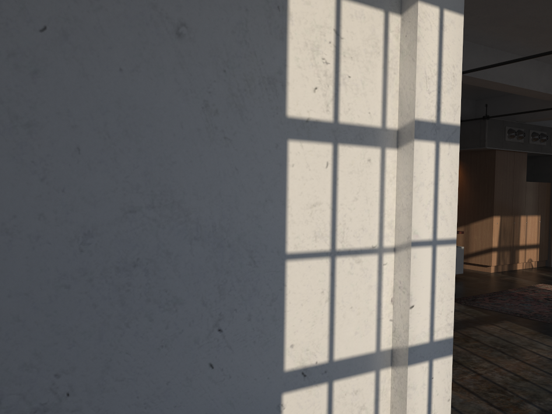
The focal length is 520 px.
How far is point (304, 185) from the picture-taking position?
2728mm

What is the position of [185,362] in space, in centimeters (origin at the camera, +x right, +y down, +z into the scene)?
(-42, 72, 240)

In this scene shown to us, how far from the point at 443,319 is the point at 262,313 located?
1.24 m

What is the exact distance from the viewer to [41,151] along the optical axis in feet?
6.74

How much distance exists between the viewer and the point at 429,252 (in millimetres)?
3066

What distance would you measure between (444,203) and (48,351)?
228 centimetres

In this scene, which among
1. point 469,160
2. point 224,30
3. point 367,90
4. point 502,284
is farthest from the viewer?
point 469,160

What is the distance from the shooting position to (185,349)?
2.40 metres

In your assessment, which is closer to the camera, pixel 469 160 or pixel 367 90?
pixel 367 90

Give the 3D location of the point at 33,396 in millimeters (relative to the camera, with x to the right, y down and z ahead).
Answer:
(-960, 751, 2062)

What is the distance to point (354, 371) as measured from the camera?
2.96 m

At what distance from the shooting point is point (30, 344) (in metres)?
2.05

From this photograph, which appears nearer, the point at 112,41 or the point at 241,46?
the point at 112,41

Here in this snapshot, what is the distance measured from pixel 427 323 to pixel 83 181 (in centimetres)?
211

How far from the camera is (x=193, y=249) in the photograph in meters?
2.40

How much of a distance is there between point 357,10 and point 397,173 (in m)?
0.95

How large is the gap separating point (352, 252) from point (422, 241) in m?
0.45

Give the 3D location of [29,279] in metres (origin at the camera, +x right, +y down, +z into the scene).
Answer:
(-0.96, 0.28, 2.04)

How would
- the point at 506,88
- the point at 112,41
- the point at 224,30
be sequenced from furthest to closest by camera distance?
the point at 506,88
the point at 224,30
the point at 112,41

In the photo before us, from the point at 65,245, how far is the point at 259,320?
1003 mm

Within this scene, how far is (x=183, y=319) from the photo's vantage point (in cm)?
239

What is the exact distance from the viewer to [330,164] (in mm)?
2815
